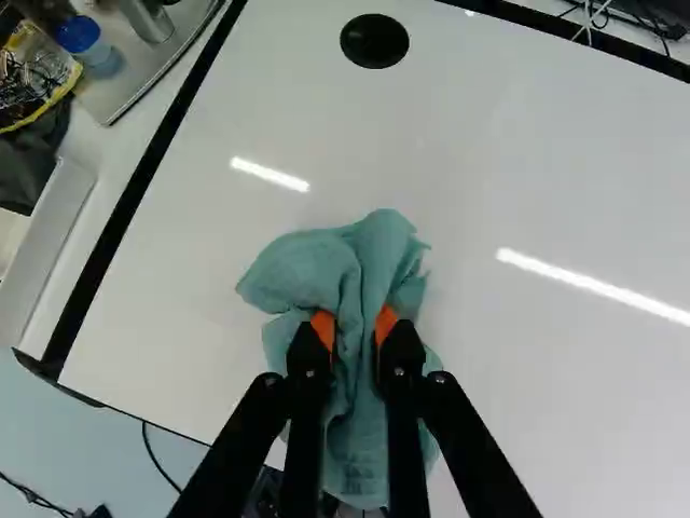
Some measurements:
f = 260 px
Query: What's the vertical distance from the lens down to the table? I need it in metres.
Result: The camera is at 0.260 m.
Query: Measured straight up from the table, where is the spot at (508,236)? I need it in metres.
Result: Its height is 0.000 m.
